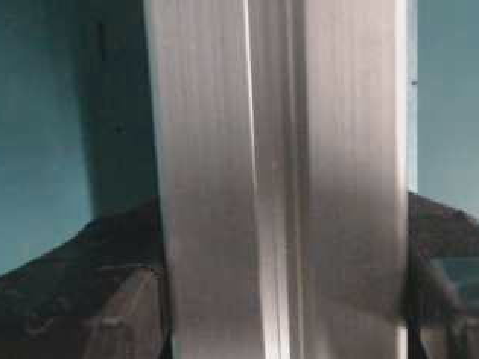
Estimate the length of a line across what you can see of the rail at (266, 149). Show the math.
Actual span ~ 2.9 cm
Opposite edges: (156, 151), (404, 148)
Apparent span = sqrt((404 - 156)**2 + (151 - 148)**2) = 248 px
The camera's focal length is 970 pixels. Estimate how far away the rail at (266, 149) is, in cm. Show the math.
Distance from the camera = focal length * actual span / apparent span = 970 * 2.9 / 248 = 11.3 cm
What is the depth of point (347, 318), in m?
0.119
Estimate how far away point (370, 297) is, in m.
0.118
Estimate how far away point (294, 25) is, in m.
0.112
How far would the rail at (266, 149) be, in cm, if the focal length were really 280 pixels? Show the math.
Distance from the camera = focal length * actual span / apparent span = 280 * 2.9 / 248 = 3.3 cm
